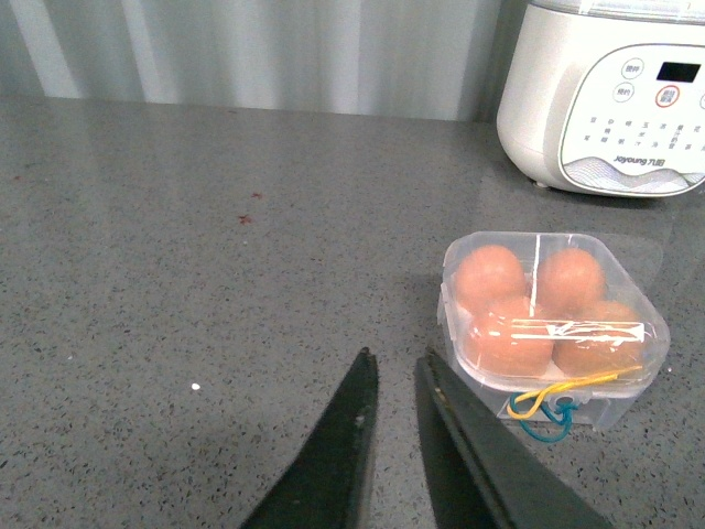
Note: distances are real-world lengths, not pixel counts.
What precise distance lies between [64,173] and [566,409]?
0.510 meters

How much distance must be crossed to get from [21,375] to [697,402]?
380 mm

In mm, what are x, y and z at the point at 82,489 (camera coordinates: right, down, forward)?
(-119, 97, 193)

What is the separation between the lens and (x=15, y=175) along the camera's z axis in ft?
1.490

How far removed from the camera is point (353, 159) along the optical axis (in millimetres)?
528

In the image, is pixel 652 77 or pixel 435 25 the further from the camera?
pixel 435 25

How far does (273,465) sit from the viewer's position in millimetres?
205

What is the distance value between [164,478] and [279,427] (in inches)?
2.21

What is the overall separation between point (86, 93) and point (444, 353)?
0.723 meters

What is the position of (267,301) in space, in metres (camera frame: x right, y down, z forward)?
(-0.058, 0.021, 0.303)

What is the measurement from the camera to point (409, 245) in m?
0.371

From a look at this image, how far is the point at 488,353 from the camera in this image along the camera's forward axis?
208 mm

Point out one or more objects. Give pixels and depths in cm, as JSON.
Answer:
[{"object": "box", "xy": [551, 314], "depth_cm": 21.4}]

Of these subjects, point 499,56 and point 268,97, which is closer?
point 499,56

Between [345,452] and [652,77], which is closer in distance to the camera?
[345,452]

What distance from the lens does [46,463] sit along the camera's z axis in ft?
0.662

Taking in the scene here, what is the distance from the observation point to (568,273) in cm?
24.1

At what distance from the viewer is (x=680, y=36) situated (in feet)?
1.172
